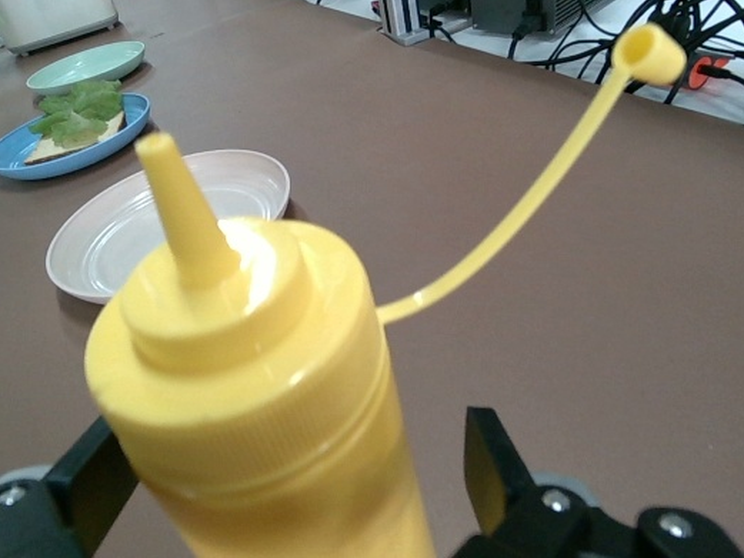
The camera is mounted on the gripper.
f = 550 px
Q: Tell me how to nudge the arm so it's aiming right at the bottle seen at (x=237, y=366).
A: Move 0.8 cm left and 4.2 cm up.
